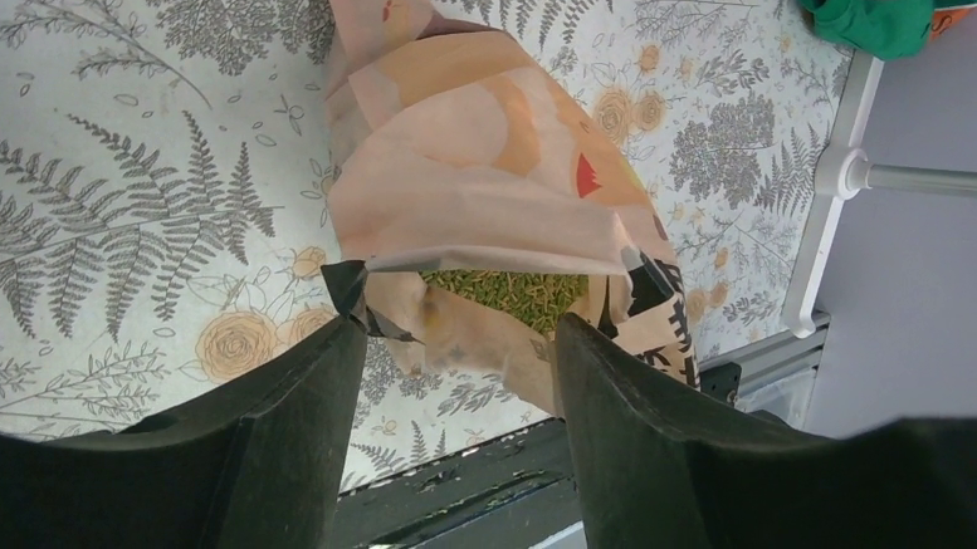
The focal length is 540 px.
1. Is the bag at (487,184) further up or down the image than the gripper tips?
Up.
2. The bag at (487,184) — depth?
150 millimetres.
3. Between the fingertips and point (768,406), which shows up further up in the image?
The fingertips.
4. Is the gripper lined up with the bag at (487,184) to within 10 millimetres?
No.
